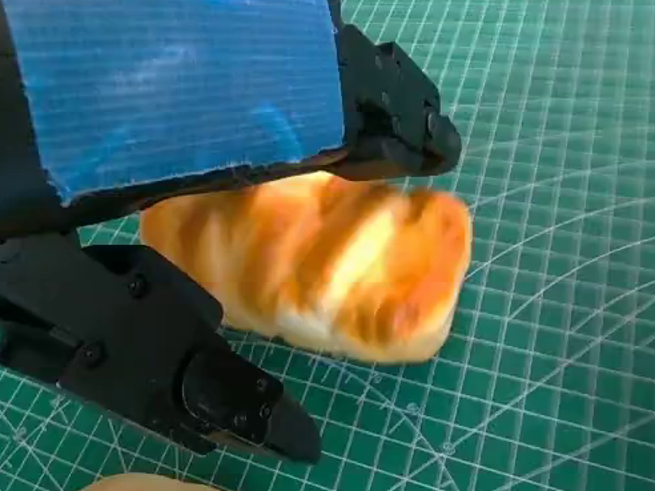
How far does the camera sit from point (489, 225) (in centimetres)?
19.5

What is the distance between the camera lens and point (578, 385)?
15.8cm

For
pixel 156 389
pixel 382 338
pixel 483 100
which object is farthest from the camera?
pixel 483 100

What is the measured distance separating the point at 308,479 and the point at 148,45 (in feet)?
0.451

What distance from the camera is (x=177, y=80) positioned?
0.065 meters

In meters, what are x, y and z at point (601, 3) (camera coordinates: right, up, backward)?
(0.135, 0.119, -0.249)

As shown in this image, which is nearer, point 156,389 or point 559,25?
point 156,389

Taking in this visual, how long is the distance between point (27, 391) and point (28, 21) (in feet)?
0.599

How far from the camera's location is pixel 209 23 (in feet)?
0.222

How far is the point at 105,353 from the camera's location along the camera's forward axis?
0.079 m

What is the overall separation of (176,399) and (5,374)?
0.154m

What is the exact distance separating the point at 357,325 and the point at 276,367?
0.195ft

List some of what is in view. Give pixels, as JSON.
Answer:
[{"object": "bread", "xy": [322, 266]}]

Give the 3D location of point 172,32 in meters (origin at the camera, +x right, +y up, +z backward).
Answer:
(-0.019, 0.026, -0.064)

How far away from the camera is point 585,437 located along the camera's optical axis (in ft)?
0.490

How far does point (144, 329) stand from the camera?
84 millimetres

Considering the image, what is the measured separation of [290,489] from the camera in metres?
0.160

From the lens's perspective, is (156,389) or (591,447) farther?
(591,447)
